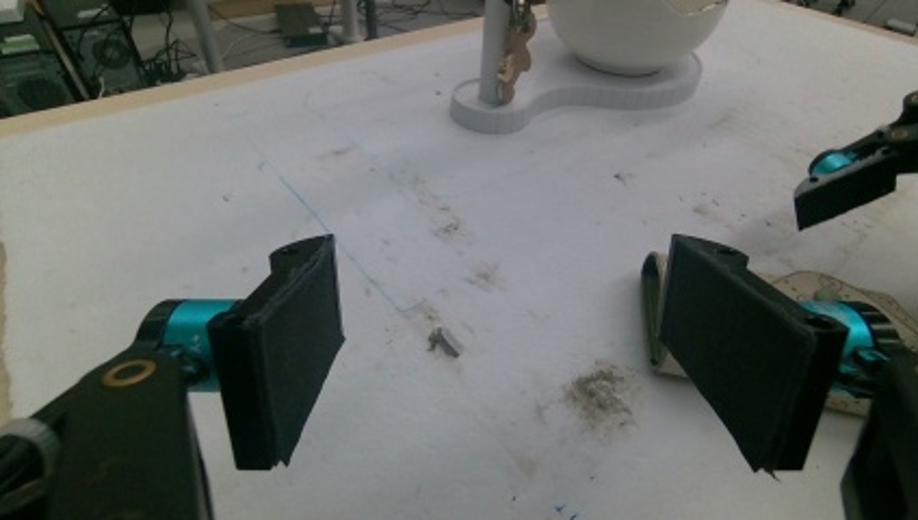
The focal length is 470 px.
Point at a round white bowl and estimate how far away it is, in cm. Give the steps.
Location: (628, 37)
Edge pixels: (561, 37), (706, 37)
Apparent size = 706 - 561 = 145 px
True size: about 10.5 cm
Distance from the camera = focal length * true size / apparent size = 470 * 10.5 / 145 = 34.0 cm
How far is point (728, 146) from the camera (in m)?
0.331
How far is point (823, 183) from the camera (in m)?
0.206
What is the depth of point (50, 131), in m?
0.298
